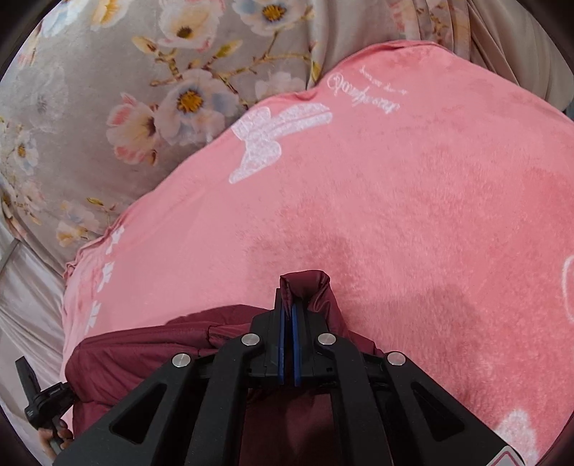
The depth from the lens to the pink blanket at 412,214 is 0.159 m.
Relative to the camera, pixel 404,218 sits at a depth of 0.161 m.
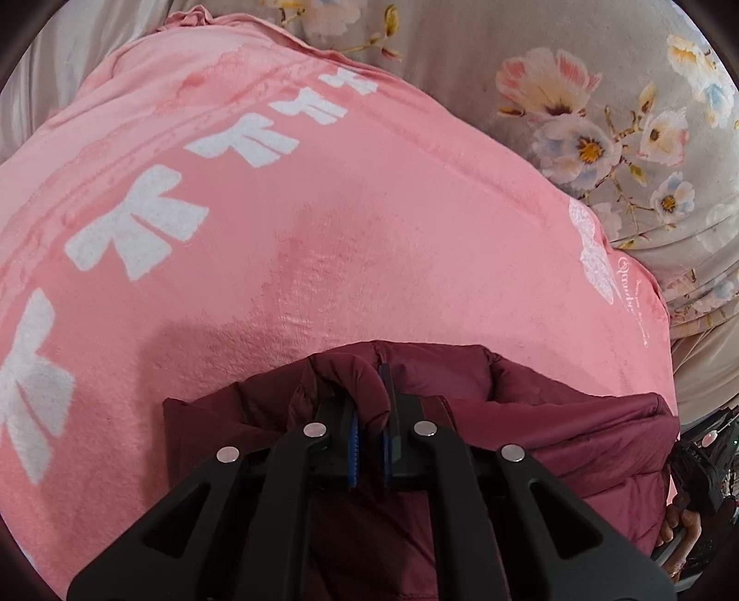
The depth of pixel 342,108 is 0.352 m.
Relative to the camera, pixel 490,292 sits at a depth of 0.249 m.
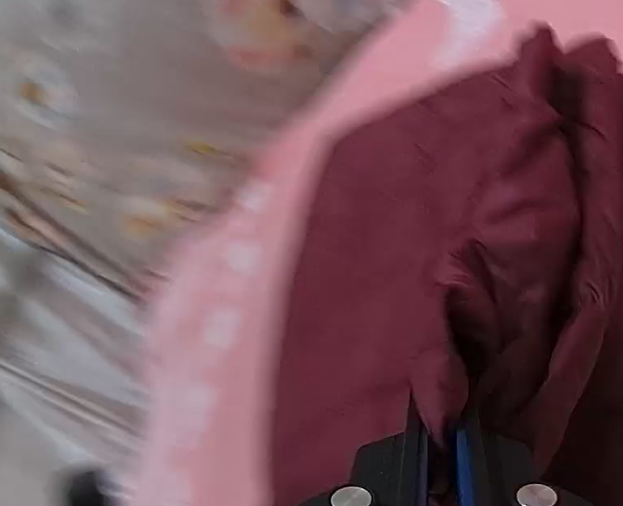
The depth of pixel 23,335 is 0.982 m.
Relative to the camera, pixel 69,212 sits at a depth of 1.122 m.
